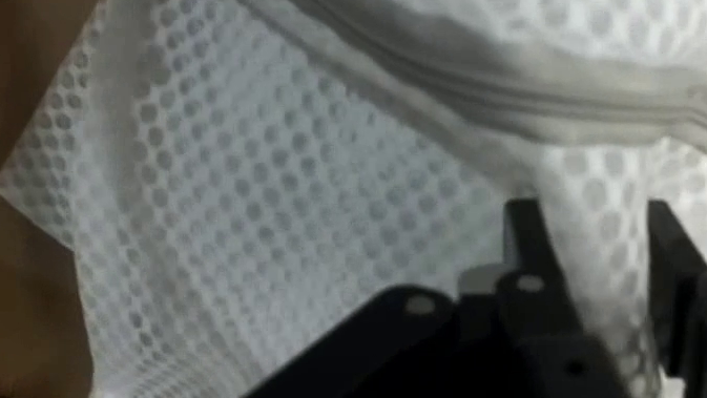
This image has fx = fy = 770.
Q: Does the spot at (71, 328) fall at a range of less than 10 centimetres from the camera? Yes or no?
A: no
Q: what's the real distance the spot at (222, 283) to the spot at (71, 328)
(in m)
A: 0.089
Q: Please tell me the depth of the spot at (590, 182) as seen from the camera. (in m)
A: 0.132
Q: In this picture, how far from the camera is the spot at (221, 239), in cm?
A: 19.2
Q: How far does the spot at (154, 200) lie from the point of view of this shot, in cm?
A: 19.8
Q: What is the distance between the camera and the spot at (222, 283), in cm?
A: 19.7
